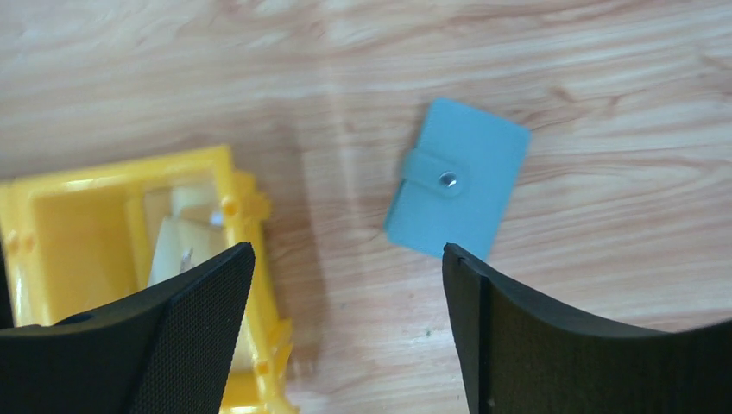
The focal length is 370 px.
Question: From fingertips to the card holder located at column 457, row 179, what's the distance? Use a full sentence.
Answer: The card holder located at column 457, row 179 sits 0.125 m from the gripper's fingertips.

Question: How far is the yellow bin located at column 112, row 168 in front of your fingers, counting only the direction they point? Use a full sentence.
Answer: Looking down the gripper's axis, the fingertips are behind the yellow bin located at column 112, row 168 by 0.060 m.

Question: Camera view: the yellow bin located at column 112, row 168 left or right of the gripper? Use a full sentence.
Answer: With respect to the fingers, the yellow bin located at column 112, row 168 is located on the left.

